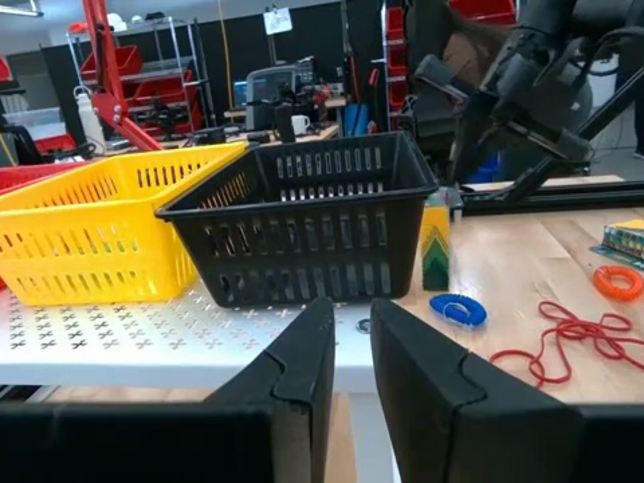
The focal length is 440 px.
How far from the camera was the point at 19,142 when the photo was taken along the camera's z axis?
7.243ft

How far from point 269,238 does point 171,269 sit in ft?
0.209

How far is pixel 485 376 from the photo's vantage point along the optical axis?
66 mm

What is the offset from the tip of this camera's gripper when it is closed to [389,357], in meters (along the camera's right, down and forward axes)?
(0.006, 0.003, -0.023)

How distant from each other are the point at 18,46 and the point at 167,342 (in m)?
5.428

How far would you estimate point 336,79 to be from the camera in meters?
4.333

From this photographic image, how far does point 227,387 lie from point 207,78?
15.093ft

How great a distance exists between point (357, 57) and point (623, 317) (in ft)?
14.211

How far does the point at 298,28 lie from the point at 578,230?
4.182 metres

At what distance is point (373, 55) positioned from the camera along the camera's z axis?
14.034ft

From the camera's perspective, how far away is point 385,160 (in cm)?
29.9

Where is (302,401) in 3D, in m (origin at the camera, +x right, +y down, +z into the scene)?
(-0.003, 0.022, 0.060)

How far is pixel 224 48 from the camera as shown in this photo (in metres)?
4.176

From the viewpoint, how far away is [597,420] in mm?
35

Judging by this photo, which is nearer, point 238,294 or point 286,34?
point 238,294

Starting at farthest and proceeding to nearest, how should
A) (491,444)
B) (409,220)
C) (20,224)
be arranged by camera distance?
(20,224)
(409,220)
(491,444)

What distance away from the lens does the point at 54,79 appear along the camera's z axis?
4334 mm

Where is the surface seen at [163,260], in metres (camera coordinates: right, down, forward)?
(-0.078, 0.010, 0.211)

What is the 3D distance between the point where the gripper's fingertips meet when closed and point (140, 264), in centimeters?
14.0

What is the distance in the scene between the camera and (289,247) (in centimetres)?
18.9

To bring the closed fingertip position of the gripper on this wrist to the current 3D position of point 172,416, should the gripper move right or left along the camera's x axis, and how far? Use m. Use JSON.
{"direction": "left", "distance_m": 0.020}

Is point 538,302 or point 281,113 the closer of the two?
point 538,302

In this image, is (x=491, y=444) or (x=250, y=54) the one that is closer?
(x=491, y=444)

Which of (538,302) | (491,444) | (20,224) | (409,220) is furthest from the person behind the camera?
(538,302)

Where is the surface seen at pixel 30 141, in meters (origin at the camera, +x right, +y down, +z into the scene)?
(-1.548, -0.531, 2.258)

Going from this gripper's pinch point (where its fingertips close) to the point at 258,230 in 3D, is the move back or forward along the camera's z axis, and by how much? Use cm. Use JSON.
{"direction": "forward", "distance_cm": 7.5}

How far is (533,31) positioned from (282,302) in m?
0.364
